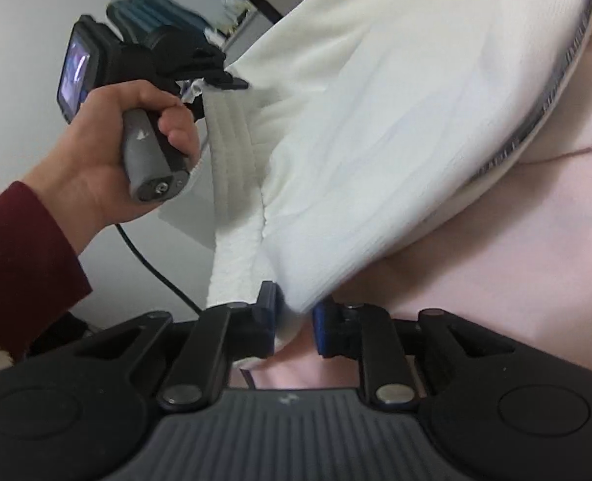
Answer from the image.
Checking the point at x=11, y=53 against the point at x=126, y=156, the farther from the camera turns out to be the point at x=11, y=53.
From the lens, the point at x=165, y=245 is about 43.9 inches away.
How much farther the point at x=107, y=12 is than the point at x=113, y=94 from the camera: 43.3 inches.
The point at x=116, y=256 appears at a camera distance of 50.6 inches.
